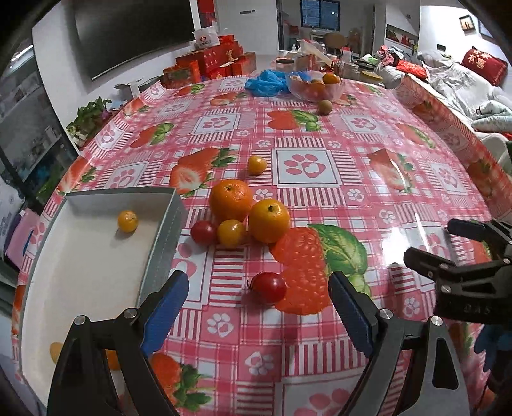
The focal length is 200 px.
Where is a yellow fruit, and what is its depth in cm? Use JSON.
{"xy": [256, 165], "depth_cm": 20.8}
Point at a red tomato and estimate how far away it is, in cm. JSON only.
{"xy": [269, 285], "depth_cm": 12.7}
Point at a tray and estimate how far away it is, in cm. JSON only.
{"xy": [95, 270], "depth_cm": 15.3}
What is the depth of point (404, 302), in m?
0.121
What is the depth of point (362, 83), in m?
0.438
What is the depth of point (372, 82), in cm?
63.6
